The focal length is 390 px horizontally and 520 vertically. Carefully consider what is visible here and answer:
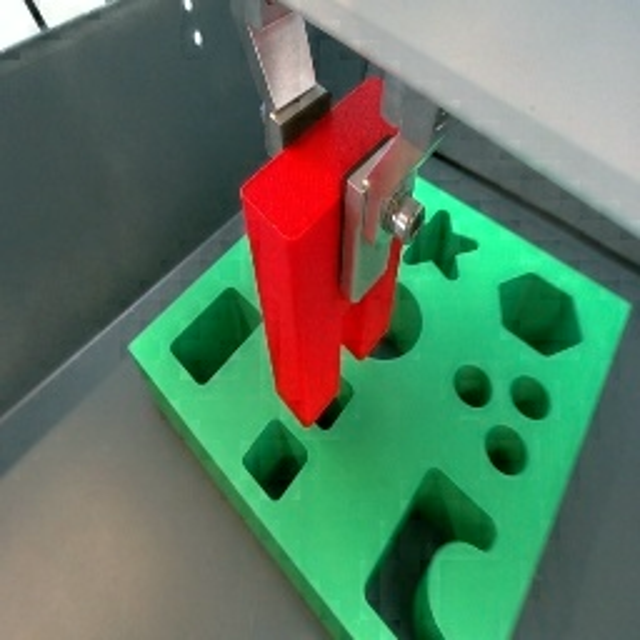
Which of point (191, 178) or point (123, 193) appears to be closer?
point (123, 193)

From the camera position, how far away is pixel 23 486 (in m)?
0.252

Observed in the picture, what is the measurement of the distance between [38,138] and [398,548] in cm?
29.8

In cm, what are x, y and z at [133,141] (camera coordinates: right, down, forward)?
(-13.6, -10.2, 29.4)

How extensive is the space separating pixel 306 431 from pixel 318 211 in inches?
4.57

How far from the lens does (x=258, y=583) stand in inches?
8.76

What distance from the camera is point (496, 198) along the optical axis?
0.380 metres

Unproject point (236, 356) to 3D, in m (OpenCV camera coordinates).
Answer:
(-0.046, 0.017, 0.237)

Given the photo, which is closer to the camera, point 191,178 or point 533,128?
point 533,128

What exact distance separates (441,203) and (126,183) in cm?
24.3

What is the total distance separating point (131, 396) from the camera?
0.283m

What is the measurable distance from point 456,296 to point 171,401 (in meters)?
0.185

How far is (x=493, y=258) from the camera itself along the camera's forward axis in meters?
0.272

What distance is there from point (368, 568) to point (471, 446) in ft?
0.241

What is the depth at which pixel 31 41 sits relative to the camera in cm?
24.0

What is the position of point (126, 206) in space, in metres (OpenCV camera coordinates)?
(-0.145, -0.066, 0.302)

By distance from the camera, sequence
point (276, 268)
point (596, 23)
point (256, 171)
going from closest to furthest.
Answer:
point (596, 23) < point (276, 268) < point (256, 171)

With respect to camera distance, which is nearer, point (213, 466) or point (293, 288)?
point (293, 288)

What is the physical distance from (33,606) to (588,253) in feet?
1.480

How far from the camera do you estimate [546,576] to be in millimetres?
221

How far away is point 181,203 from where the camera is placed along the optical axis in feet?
1.095

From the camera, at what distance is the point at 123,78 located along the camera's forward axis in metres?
0.278

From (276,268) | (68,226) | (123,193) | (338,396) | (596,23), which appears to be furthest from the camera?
(123,193)
